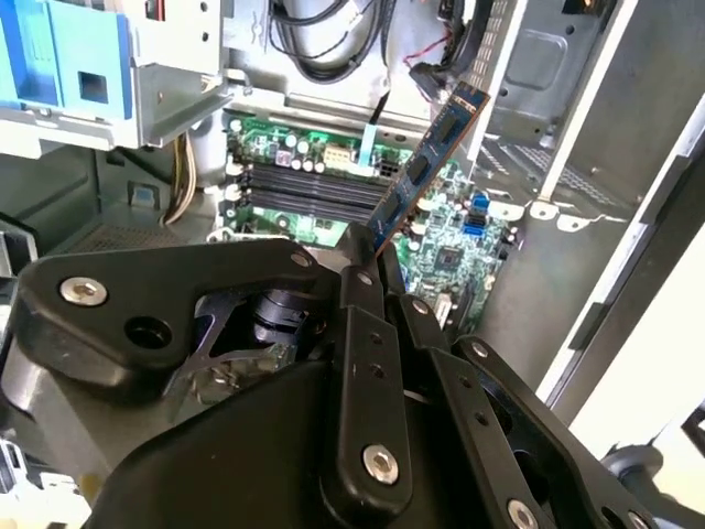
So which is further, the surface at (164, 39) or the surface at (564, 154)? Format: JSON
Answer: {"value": "surface at (564, 154)"}
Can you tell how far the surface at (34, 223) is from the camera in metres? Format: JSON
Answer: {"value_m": 0.291}
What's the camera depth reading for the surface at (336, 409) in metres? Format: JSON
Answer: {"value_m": 0.070}
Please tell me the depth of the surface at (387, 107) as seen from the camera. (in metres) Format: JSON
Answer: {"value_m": 0.332}
